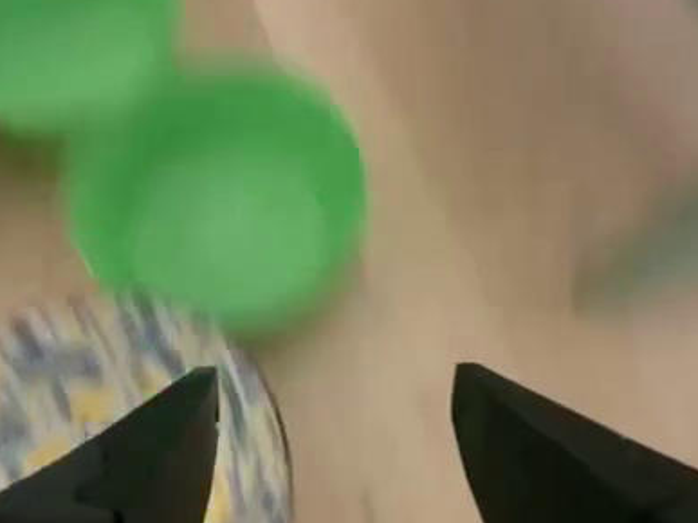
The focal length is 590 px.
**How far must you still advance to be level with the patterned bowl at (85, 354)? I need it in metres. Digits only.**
0.084

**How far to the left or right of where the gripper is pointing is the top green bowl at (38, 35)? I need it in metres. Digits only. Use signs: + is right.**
-0.132

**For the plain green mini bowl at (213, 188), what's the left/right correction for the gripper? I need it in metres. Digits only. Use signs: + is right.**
-0.038

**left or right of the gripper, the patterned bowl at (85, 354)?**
left

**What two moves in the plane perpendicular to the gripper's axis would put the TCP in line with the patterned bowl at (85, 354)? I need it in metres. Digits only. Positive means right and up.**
(-0.076, -0.036)

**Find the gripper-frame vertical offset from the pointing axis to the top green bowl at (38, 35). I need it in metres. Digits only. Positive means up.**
0.073

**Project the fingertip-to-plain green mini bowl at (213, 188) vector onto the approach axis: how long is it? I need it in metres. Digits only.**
0.163

